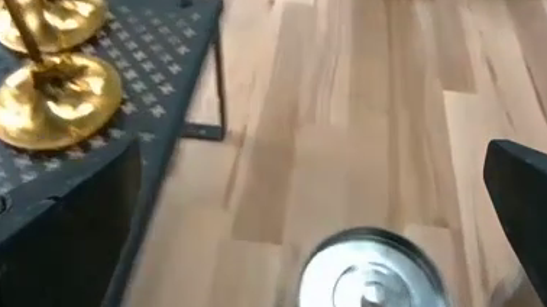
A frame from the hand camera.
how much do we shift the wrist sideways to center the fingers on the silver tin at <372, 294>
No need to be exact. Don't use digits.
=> Four centimetres to the right
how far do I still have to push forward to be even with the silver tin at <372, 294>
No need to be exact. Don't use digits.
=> Eight centimetres
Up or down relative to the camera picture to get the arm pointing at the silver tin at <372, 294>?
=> Down
